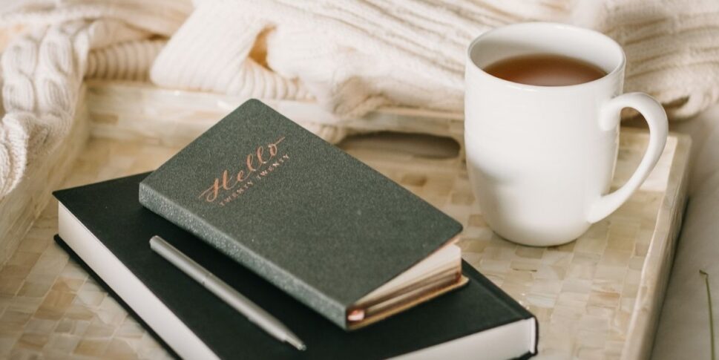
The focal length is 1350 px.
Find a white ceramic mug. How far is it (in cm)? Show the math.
Pixel: (549, 134)
Edge pixels: (547, 23), (551, 243)
Span in the image = √((551 − 547)² + (243 − 23)²) = 220 px
Physical span ≈ 11.6 cm
Depth = focal length × physical span ÷ span in the image = 1350 × 11.6 ÷ 220 = 71.2 cm
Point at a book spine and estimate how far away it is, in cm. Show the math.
Pixel: (243, 255)
Edge pixels: (139, 191), (346, 324)
Span in the image = √((346 − 139)² + (324 − 191)²) = 246 px
Physical span ≈ 12.1 cm
Depth = focal length × physical span ÷ span in the image = 1350 × 12.1 ÷ 246 = 66.4 cm
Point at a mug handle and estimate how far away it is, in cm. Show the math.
Pixel: (649, 156)
Edge pixels: (606, 216), (646, 94)
Span in the image = √((646 − 606)² + (216 − 94)²) = 128 px
Physical span ≈ 6.6 cm
Depth = focal length × physical span ÷ span in the image = 1350 × 6.6 ÷ 128 = 69.6 cm
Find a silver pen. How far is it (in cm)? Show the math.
Pixel: (225, 293)
Edge pixels: (150, 240), (306, 348)
Span in the image = √((306 − 150)² + (348 − 240)²) = 190 px
Physical span ≈ 9.2 cm
Depth = focal length × physical span ÷ span in the image = 1350 × 9.2 ÷ 190 = 65.4 cm
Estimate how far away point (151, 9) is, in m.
0.891
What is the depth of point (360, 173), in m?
0.694
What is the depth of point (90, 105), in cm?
86.5
